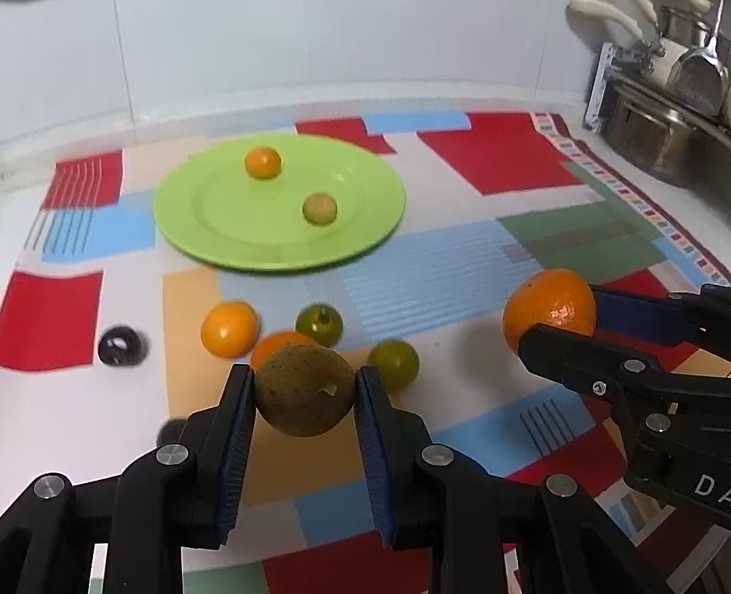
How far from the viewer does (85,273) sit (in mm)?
270

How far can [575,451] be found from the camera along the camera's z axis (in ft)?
0.692

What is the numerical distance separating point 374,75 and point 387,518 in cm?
50.7

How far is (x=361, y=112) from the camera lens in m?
0.479

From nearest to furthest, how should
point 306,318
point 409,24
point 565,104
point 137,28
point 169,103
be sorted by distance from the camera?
point 306,318 → point 137,28 → point 169,103 → point 409,24 → point 565,104

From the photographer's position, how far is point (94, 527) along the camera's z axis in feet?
0.197

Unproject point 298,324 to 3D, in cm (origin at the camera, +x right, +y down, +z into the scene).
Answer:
(-3.8, 1.6, 23.5)

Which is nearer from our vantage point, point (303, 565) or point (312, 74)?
point (303, 565)

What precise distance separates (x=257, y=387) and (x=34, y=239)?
30.9 centimetres

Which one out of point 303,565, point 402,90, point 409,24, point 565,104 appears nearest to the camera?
point 303,565

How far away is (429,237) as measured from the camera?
0.341 meters

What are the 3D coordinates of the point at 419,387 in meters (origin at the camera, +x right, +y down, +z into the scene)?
(0.032, 0.052, 0.236)

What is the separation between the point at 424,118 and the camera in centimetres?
50.6

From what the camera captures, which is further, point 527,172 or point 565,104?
point 565,104

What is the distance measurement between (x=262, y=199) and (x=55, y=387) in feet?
0.769

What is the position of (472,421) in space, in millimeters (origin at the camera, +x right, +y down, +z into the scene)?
(61, 70, 223)

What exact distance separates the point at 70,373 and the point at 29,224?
188 mm

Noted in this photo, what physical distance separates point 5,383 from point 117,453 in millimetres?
96

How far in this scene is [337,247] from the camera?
29.6 cm

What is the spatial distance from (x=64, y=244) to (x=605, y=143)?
2.526 ft

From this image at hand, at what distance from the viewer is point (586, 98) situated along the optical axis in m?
0.615

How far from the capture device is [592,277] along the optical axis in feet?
1.069

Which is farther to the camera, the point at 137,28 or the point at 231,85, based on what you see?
the point at 231,85
